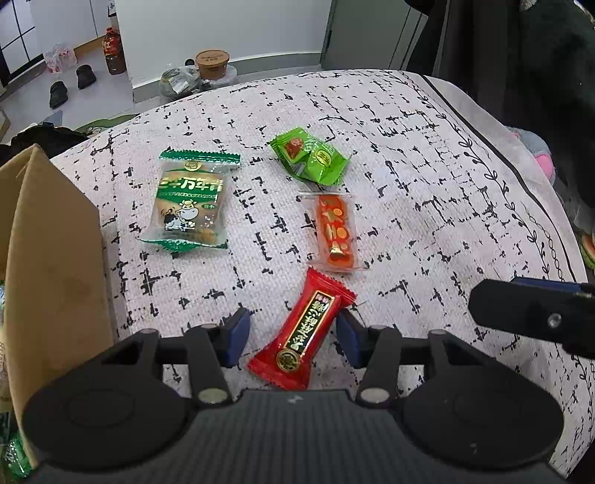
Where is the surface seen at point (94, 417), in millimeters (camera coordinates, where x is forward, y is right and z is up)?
(42, -45, -39)

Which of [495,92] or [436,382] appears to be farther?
[495,92]

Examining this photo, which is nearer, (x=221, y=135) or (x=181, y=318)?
(x=181, y=318)

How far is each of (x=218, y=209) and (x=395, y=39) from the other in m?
1.027

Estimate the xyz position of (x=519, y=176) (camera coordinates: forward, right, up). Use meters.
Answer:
(0.231, 0.260, 0.082)

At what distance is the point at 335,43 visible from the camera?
1038 millimetres

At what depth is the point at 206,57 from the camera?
0.867 meters

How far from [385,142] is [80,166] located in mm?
296

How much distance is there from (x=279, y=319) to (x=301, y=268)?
36 millimetres

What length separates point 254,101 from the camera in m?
0.245

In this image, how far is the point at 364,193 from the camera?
209 millimetres

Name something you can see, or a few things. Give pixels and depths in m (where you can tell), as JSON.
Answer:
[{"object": "orange packet", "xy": [335, 232], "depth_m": 0.167}, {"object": "cardboard box", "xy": [52, 261]}, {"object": "red snack bar", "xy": [303, 335], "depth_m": 0.139}, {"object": "green-and-gold biscuit bag", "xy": [189, 204], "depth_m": 0.173}, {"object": "patterned cloth", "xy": [428, 194], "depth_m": 0.197}, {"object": "crumpled green packet", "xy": [310, 156], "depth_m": 0.190}]

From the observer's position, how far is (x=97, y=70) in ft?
3.564

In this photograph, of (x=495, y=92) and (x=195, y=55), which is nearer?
(x=495, y=92)

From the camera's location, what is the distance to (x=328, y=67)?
1171 millimetres

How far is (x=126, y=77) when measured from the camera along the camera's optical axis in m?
1.039

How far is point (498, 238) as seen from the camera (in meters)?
0.204

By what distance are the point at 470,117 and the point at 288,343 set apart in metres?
0.343
